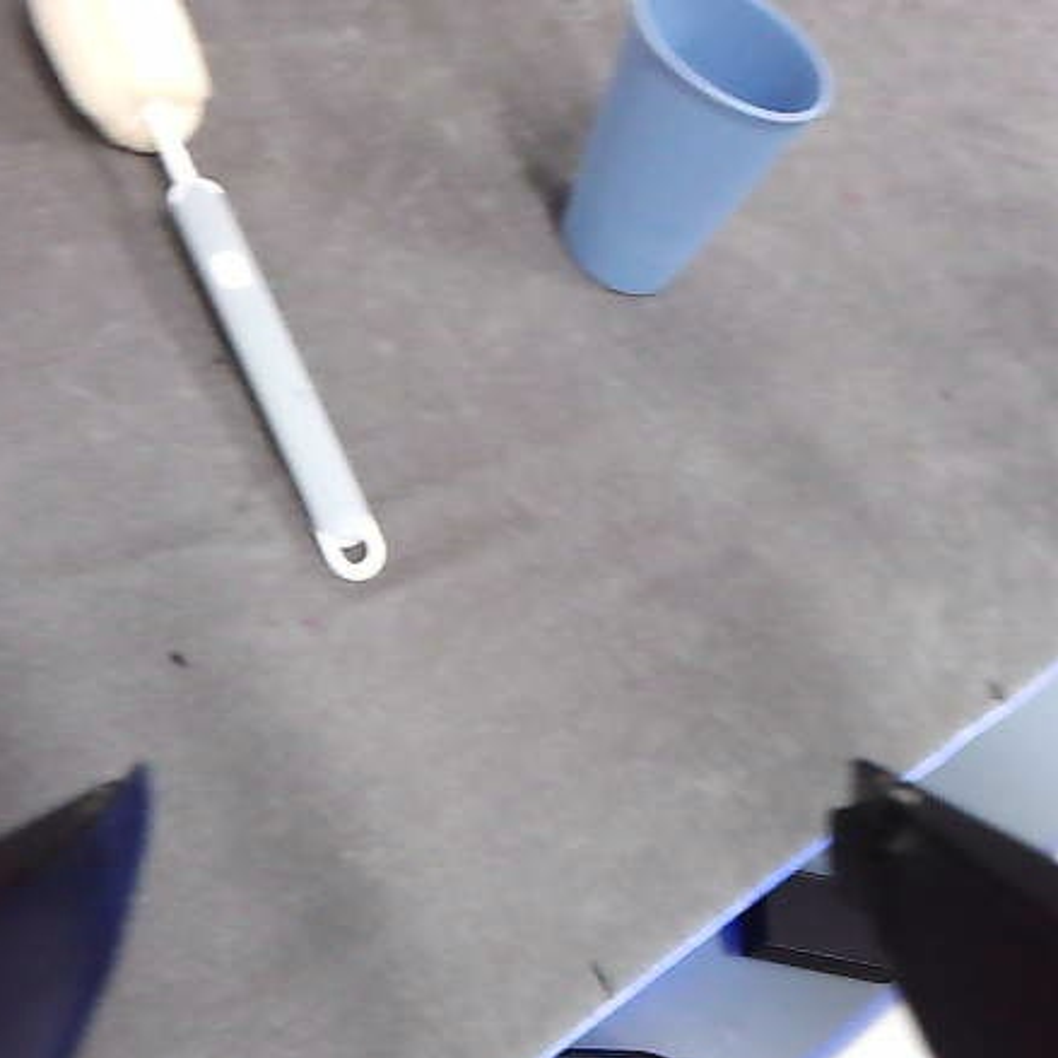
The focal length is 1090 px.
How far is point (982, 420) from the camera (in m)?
0.534
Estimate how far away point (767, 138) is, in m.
0.421
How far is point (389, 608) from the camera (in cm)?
36.7
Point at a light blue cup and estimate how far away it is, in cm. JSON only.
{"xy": [661, 179], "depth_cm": 43.9}
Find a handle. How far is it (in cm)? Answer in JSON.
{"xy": [350, 541], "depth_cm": 36.5}
